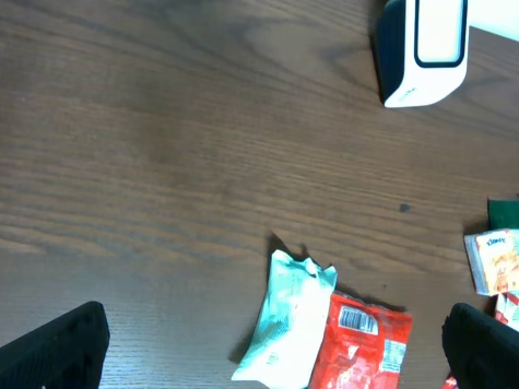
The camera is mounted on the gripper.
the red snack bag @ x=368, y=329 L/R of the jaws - Right
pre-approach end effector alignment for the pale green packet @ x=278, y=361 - Right: 6mm, down: 216mm
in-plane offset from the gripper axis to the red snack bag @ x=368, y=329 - Right: 99mm, down: 211mm
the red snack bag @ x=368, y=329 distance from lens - 365mm
